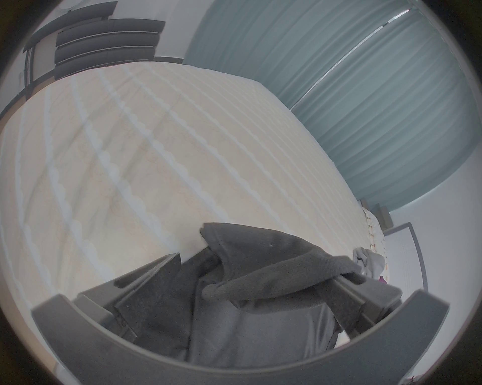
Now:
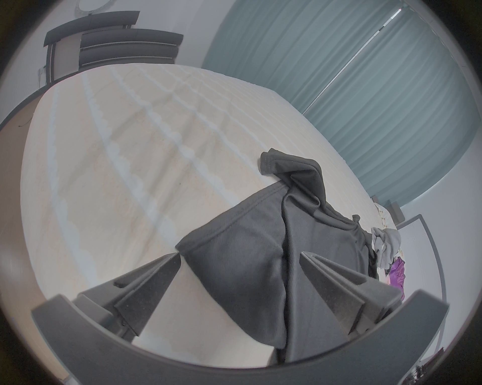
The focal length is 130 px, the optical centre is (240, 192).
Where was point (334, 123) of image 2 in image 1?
[326, 120]
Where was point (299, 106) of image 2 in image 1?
[288, 99]
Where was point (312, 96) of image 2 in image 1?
[303, 89]
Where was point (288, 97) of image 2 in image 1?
[277, 89]
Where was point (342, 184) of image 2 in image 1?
[323, 205]
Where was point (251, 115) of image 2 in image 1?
[195, 128]
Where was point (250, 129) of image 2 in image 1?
[180, 158]
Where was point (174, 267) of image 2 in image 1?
on the gripper
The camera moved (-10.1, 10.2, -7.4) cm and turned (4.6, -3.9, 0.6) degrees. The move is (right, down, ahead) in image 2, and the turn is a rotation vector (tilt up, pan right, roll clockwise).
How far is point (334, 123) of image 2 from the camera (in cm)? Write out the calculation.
Same point in image 1: (326, 120)
Lens distortion: too large to triangulate
Depth ≈ 107.1 cm
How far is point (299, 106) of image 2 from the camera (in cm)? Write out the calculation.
Same point in image 1: (288, 99)
Lens distortion: too large to triangulate
Depth ≈ 118.0 cm
